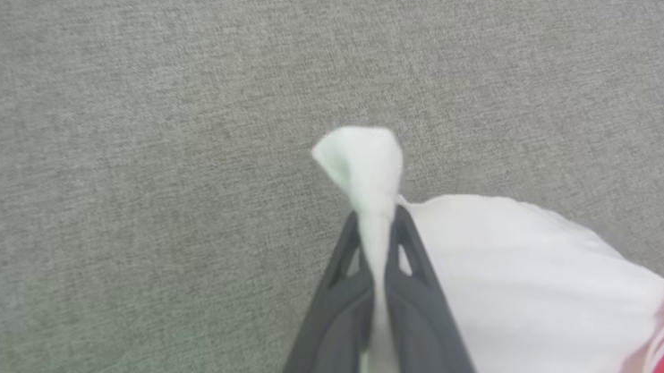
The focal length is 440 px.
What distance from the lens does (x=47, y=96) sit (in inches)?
6.56

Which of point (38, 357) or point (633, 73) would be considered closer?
point (38, 357)

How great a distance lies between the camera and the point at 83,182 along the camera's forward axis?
0.159m

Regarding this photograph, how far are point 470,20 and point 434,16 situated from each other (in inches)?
0.69

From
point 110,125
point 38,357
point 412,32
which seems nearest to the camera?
point 38,357

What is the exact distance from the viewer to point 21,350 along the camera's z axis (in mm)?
144

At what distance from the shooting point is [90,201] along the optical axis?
15.7 cm

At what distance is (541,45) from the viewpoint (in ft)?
0.644

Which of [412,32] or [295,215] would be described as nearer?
[295,215]

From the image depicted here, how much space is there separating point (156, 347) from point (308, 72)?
0.368 feet

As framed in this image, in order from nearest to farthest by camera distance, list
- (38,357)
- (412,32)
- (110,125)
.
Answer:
1. (38,357)
2. (110,125)
3. (412,32)

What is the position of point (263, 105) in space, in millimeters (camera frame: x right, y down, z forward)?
(-26, -31, 173)

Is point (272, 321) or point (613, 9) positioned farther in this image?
point (613, 9)

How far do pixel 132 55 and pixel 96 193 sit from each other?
5.4 cm

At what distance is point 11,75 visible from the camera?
168 millimetres

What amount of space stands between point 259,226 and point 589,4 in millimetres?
197

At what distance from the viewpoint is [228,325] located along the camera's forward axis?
0.152 meters

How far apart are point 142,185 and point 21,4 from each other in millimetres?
86

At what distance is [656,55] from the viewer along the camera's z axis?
20.5 centimetres

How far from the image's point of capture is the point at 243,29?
0.182 m

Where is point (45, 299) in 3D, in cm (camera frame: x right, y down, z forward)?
(-8.9, 3.5, 14.8)

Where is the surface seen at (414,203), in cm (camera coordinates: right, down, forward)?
(3.2, 0.6, 16.8)

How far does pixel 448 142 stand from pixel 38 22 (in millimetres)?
161
